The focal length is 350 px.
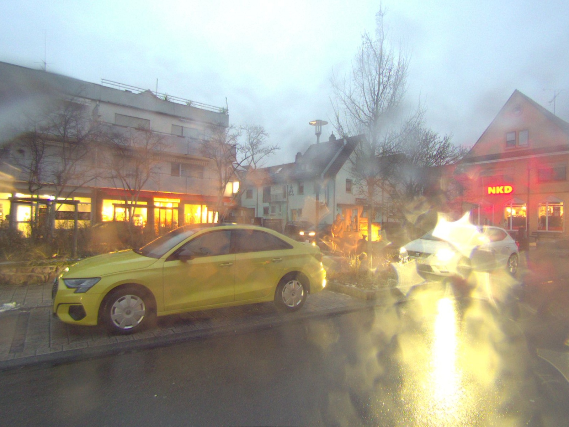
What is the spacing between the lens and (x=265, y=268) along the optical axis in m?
5.63

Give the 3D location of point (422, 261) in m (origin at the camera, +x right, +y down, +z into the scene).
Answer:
(3.65, 1.23, 9.55)

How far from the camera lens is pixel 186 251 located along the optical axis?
4.97 m

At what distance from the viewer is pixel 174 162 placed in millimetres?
26574

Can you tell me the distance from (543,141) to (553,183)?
360cm

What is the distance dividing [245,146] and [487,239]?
7756mm

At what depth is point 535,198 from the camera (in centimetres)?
3145

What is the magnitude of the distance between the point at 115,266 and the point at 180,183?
21.7 m

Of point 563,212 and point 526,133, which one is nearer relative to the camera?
point 563,212

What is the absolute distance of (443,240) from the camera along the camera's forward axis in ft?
31.8

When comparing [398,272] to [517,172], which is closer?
[398,272]

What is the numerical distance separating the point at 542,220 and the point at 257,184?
31.1 meters

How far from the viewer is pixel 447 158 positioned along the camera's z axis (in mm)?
18214

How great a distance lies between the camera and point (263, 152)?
36.1 feet

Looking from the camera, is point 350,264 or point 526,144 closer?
point 350,264

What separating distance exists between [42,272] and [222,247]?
482cm

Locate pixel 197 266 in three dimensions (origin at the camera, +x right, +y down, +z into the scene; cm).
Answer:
(-127, 74, 502)

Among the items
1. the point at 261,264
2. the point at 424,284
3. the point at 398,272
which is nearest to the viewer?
the point at 261,264

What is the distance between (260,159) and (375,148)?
4269 mm

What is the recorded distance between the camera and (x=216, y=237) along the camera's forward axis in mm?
5453

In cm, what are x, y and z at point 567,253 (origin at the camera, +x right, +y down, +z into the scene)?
(1236, 171, 1607)

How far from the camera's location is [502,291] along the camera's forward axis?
34.6ft

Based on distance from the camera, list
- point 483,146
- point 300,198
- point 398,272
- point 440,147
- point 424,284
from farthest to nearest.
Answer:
1. point 300,198
2. point 483,146
3. point 440,147
4. point 398,272
5. point 424,284
